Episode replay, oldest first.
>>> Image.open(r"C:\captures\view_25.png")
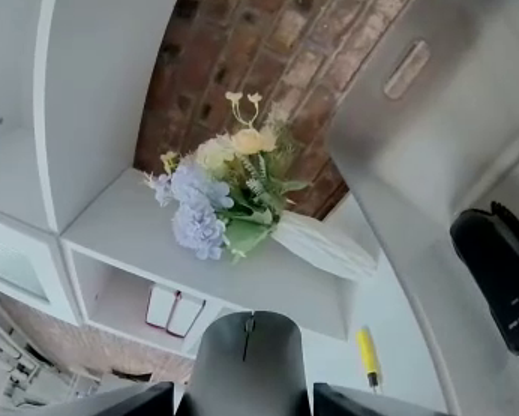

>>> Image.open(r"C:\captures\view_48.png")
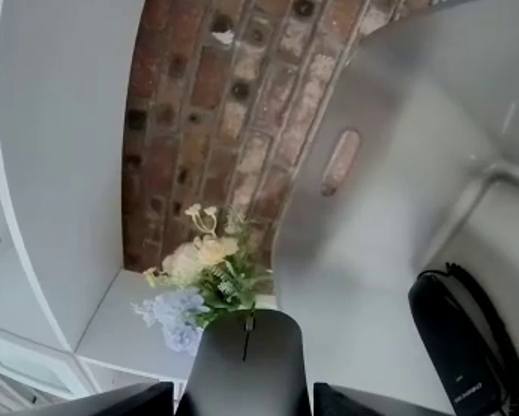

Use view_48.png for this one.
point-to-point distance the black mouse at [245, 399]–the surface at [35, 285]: 0.286 m
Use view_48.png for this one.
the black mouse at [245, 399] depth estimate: 0.060 m
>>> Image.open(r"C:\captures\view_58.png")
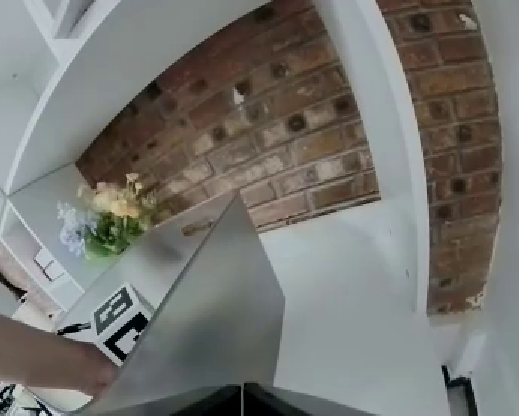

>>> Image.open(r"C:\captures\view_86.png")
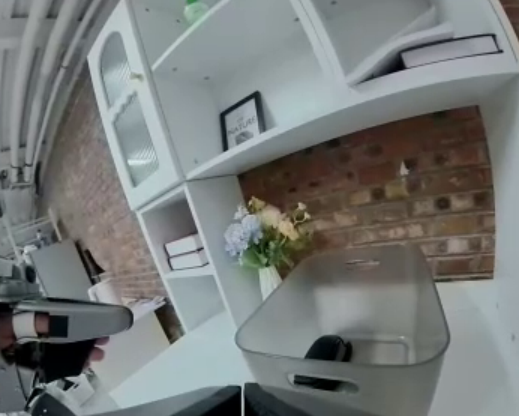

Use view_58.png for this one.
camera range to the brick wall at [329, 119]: 0.485 m
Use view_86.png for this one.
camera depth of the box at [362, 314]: 0.499 m
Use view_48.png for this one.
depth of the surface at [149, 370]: 0.274 m
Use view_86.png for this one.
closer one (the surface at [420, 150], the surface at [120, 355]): the surface at [420, 150]
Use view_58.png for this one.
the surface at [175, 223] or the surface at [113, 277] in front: the surface at [113, 277]
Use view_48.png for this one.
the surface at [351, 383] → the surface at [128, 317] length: 0.392 m
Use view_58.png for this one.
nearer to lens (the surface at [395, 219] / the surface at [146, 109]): the surface at [395, 219]
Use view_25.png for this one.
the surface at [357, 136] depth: 0.268 m
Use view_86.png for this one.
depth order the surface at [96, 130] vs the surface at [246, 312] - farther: the surface at [96, 130]
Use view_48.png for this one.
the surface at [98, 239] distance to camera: 0.333 m
